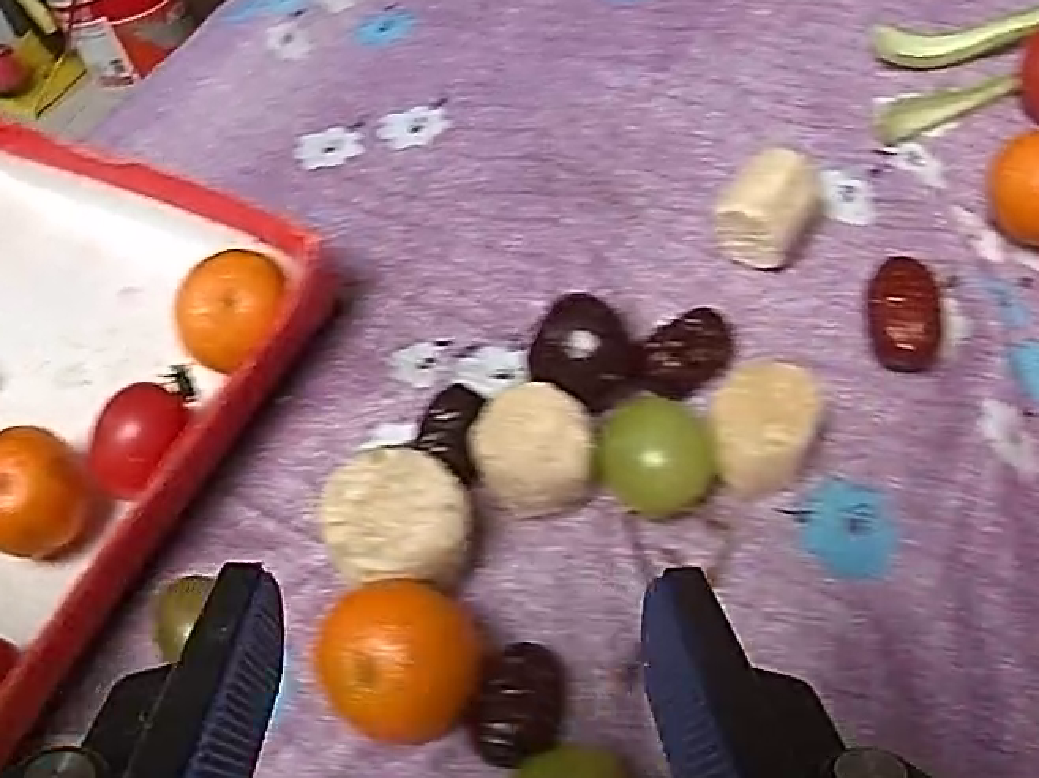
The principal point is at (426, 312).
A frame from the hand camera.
If the camera's axes are x right, y down, z forward, what are the coordinates of the green grape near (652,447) relative to the camera, in cm?
(4.4, 2.4, 21.6)
